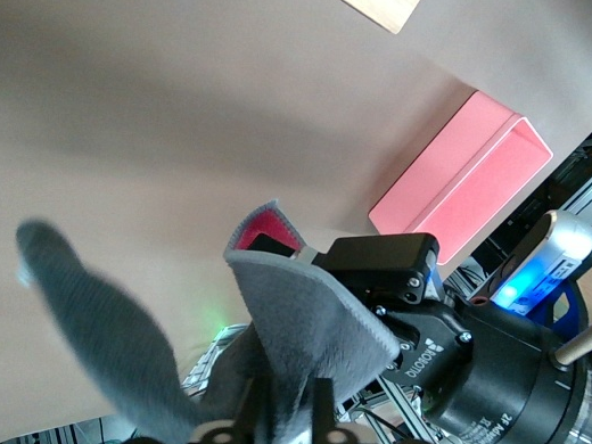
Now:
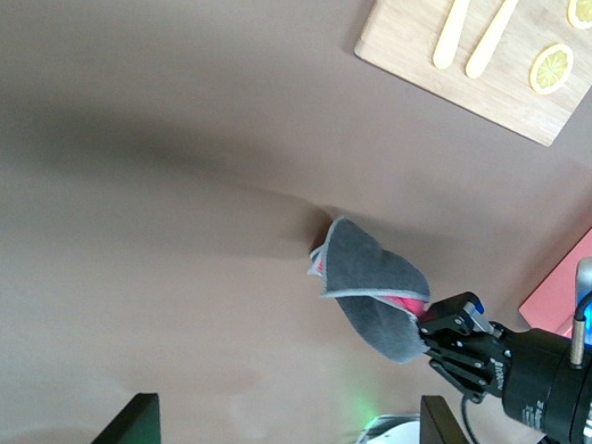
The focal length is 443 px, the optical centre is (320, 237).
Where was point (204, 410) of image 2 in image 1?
[5, 338]
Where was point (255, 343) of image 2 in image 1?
hidden
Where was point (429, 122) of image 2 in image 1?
out of view
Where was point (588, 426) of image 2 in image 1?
moved
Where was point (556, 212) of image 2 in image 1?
[405, 113]
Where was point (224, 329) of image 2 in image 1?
[10, 242]
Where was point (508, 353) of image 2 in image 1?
moved
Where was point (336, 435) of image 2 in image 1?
[183, 349]
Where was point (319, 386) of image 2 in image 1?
[154, 301]
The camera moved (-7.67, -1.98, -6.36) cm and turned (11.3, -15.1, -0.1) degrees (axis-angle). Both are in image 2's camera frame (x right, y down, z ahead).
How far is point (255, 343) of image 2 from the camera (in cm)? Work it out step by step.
In image 1: hidden, so can't triangulate
Estimated depth ≈ 66.4 cm
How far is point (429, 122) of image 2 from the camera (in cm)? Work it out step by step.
In image 1: out of view, so can't triangulate
Estimated depth ≈ 54.5 cm
